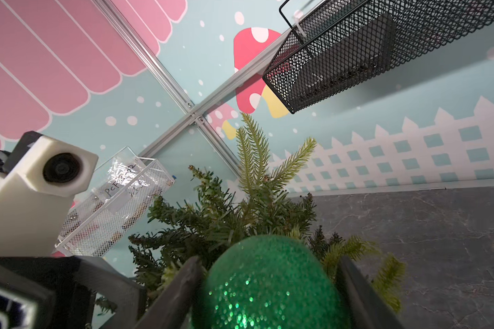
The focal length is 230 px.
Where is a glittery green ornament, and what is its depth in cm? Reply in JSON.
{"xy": [269, 300], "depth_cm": 6.7}
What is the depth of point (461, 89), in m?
0.403
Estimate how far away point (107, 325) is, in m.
0.137
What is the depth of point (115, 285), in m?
0.145
